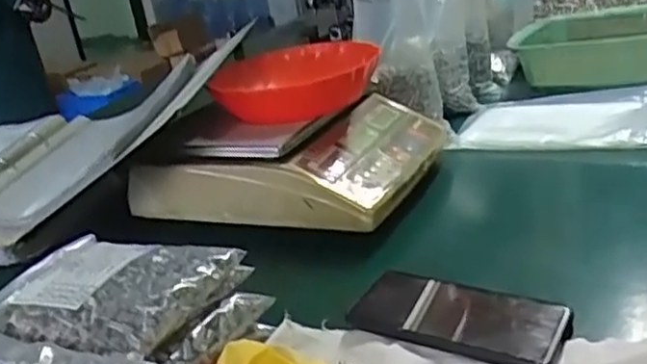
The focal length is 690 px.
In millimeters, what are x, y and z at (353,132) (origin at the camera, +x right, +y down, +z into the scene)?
(36, -58, 811)

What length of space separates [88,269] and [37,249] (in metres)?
0.340

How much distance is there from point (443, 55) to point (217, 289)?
62.2 centimetres

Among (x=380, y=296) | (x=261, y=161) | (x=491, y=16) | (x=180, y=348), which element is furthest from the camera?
(x=491, y=16)

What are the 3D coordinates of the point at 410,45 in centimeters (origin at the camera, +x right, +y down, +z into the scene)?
(12.8, -20.1, 101.8)

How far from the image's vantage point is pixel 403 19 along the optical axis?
1.023m

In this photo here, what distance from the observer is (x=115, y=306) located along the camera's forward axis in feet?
1.537

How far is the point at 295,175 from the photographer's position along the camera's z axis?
2.331 feet

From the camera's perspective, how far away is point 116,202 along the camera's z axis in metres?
0.959

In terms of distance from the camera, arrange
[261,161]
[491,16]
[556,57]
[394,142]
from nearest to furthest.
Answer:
[261,161] → [394,142] → [556,57] → [491,16]

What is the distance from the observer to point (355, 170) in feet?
2.428

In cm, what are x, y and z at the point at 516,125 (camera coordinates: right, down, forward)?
(25.8, -7.5, 92.5)

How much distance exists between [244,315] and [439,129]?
43.8 cm

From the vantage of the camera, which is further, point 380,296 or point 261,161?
point 261,161

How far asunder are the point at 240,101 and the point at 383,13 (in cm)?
32.8

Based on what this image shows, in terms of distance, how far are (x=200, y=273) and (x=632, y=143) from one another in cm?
55.7

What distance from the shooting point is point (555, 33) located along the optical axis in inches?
44.26

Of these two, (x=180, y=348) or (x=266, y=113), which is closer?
(x=180, y=348)

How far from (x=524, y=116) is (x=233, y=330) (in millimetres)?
586

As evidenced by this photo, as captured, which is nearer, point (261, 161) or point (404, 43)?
point (261, 161)

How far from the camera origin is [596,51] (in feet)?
3.330

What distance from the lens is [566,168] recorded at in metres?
0.849

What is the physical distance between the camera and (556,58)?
1042 millimetres
